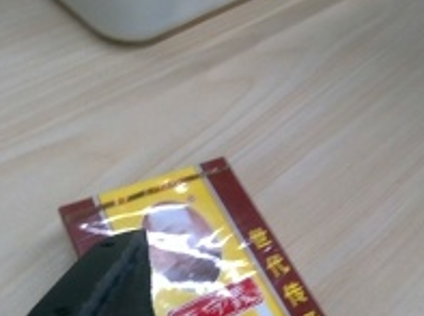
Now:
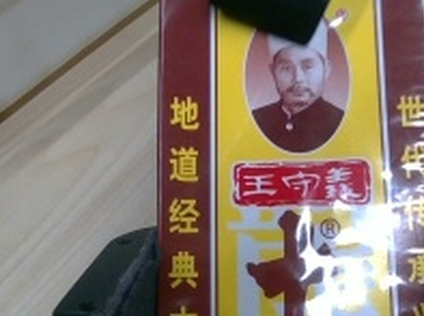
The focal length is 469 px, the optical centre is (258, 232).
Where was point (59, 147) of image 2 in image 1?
[218, 72]
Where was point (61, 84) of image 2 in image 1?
[217, 22]
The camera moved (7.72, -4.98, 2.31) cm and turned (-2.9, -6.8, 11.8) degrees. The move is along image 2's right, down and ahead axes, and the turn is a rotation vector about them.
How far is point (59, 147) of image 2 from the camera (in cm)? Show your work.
In image 1: (218, 72)
Lens distortion: small
With the camera's turn undone = (218, 72) rotated by (2.9, 6.8, -11.8) degrees = (238, 52)
Shift in x = 238 - 59 = 179 px
Pixels from centre = 238 - 258 = -20 px
Depth = (focal length × move right - pixels from centre × move ahead) / shift = (469 × 7.72 - (-20) × 2.31) / 179 = (3620.68 - (-46.2)) / 179 = 3666.88 / 179 = 20.5 cm
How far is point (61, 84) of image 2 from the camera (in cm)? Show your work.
In image 1: (217, 22)
Lens distortion: small
With the camera's turn undone = (217, 22) rotated by (2.9, 6.8, -11.8) degrees = (227, 2)
Shift in x = 227 - 61 = 166 px
Pixels from centre = 227 - 258 = -31 px
Depth = (focal length × move right - pixels from centre × move ahead) / shift = (469 × 7.72 - (-31) × 2.31) / 166 = (3620.68 - (-71.61)) / 166 = 3692.29 / 166 = 22.2 cm
